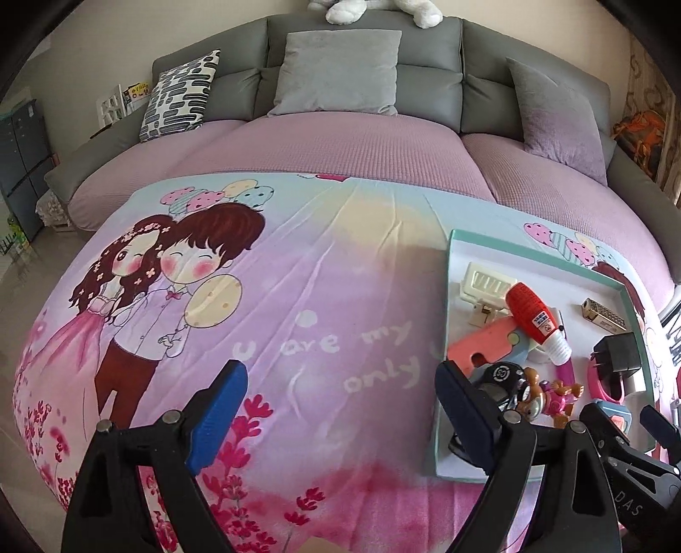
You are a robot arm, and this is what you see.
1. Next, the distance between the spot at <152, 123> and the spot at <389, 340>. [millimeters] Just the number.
1241
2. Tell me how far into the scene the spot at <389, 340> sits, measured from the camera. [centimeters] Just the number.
21.2
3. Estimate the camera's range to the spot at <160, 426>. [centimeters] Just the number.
6.2
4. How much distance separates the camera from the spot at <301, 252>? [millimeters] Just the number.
274
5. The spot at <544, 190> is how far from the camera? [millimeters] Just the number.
399
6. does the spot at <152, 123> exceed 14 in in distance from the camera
yes
